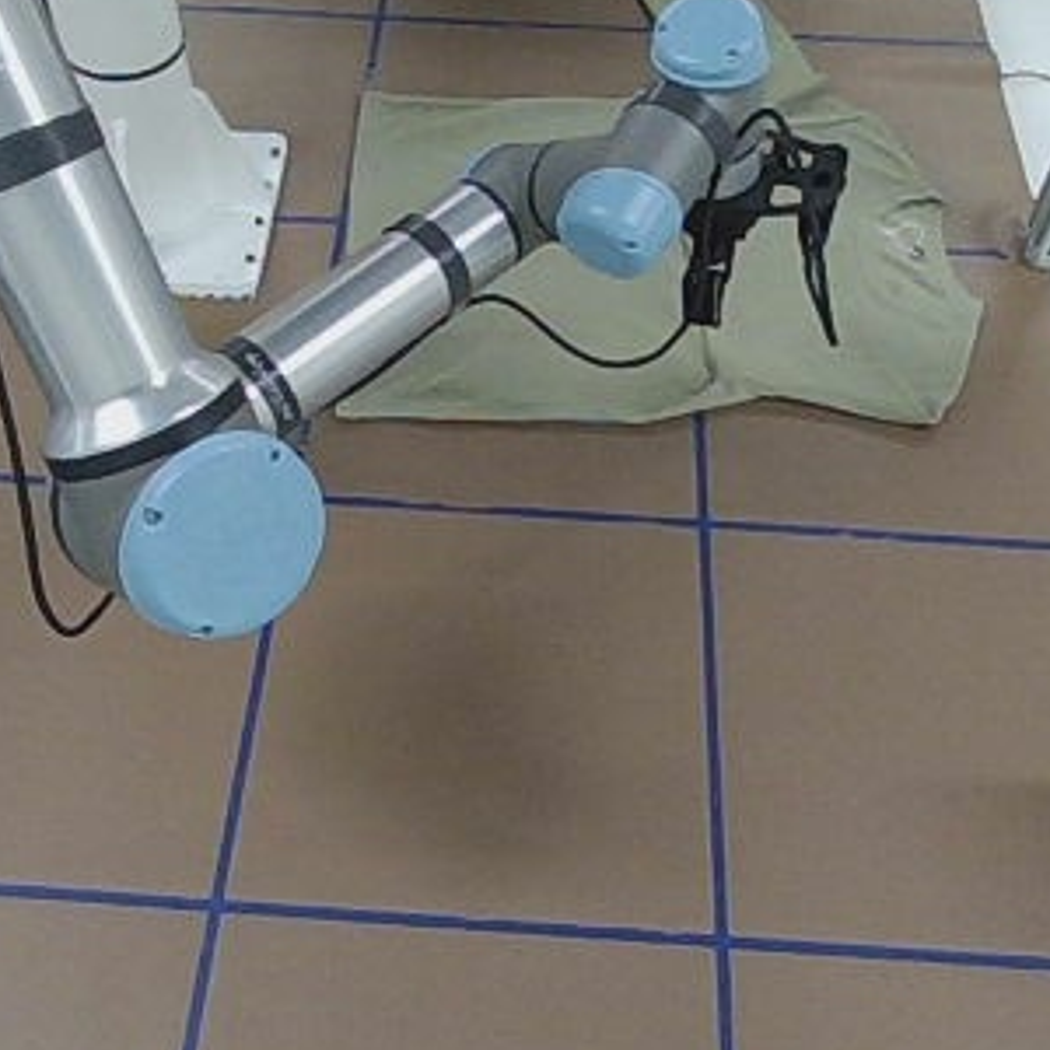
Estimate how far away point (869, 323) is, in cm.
139.8
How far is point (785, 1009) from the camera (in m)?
0.978
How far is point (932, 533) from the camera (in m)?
1.233
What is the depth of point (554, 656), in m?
1.153
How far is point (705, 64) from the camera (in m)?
0.855
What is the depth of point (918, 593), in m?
1.194
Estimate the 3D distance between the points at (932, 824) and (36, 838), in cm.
73.5
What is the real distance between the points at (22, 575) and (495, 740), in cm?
46.8
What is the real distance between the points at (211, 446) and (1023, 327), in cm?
104.7
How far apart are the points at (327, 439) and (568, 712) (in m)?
0.381
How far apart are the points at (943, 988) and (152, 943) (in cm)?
60.9
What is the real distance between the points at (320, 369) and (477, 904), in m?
0.443
